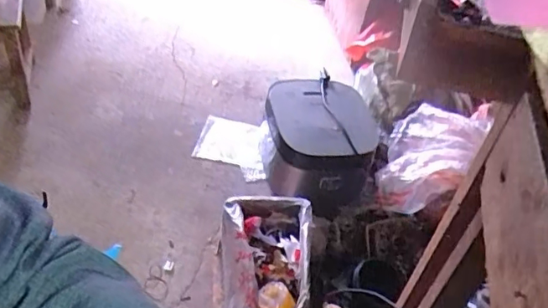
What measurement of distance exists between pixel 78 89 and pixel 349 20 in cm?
92.4

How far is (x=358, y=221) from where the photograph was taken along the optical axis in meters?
1.271

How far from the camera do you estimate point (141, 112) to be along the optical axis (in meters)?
1.519

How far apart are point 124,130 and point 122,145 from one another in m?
0.054

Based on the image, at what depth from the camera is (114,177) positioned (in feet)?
4.460

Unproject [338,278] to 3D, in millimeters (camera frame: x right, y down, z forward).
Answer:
(142, 276, 1182)

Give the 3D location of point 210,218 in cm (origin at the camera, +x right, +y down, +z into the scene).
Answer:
(-15.7, 16.1, 131.7)

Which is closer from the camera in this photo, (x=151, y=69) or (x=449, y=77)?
(x=449, y=77)

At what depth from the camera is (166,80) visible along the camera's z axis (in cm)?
161.9

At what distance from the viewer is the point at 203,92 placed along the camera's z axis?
1618mm

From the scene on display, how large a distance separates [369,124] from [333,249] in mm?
339

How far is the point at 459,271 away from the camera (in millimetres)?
817

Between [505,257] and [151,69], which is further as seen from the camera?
[151,69]

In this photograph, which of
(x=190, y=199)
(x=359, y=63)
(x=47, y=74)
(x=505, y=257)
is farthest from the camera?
(x=359, y=63)

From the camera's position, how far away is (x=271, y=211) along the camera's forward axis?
3.705ft

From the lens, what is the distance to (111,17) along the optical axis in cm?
174.4

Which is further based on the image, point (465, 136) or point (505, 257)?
point (465, 136)

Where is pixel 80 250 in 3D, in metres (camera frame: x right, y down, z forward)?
(-0.134, 0.067, 0.369)

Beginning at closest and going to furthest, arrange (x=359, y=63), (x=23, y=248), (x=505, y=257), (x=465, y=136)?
(x=23, y=248) < (x=505, y=257) < (x=465, y=136) < (x=359, y=63)

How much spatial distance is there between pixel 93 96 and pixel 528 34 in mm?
1293

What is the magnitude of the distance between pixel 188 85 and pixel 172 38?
178 millimetres

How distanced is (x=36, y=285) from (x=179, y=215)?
3.200ft

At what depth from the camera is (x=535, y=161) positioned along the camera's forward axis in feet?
1.585
